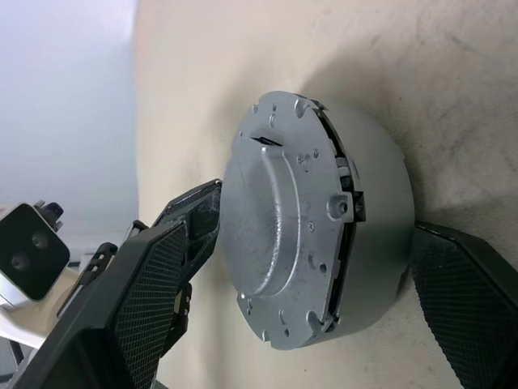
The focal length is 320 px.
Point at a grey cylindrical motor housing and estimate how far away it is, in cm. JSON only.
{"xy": [368, 203], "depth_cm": 7.8}
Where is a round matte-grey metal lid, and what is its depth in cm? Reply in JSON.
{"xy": [279, 214], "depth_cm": 9.1}
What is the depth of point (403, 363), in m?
0.11
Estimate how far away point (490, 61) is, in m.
0.08
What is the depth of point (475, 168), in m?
0.09
